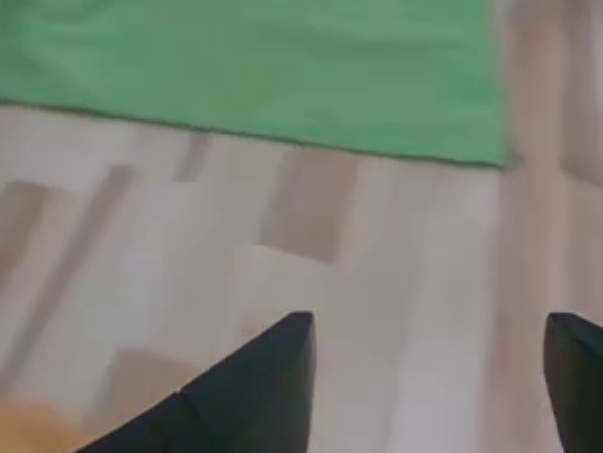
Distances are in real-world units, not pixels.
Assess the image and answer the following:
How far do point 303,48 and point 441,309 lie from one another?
20.3 centimetres

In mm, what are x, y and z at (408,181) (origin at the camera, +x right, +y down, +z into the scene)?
(66, -28, 391)

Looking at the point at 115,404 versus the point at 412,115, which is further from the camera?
the point at 412,115

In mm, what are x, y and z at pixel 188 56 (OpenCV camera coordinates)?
(-71, -108, 418)

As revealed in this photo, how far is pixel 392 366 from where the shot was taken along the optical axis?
32.2cm

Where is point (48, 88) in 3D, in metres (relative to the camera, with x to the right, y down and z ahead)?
(-0.145, -0.080, 0.388)

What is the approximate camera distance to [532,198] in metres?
0.398

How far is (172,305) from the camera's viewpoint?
326mm

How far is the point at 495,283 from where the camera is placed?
0.358 m

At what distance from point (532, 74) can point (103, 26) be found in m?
0.302

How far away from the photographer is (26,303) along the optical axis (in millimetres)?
316

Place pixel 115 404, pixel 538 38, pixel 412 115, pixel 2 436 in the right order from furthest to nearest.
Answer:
pixel 538 38 > pixel 412 115 > pixel 115 404 > pixel 2 436

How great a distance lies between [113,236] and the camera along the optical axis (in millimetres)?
343

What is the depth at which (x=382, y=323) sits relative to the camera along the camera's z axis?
0.335m

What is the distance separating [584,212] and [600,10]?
0.766 feet

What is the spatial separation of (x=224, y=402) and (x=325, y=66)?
380 millimetres

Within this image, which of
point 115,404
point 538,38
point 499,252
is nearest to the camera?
point 115,404

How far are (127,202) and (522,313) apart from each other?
8.88 inches

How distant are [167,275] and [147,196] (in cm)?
5.0

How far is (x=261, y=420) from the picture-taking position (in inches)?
2.85

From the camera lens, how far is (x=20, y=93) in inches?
15.06

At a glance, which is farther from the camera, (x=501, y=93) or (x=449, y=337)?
(x=501, y=93)

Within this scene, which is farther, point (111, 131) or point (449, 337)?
point (111, 131)
